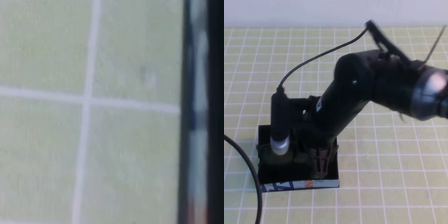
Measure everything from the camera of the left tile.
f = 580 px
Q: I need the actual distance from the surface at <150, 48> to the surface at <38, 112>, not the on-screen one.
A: 2.1 in
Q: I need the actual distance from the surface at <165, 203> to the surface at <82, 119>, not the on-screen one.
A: 1.9 in
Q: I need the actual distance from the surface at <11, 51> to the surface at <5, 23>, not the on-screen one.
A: 0.5 in
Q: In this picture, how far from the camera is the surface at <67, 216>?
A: 9.1 in
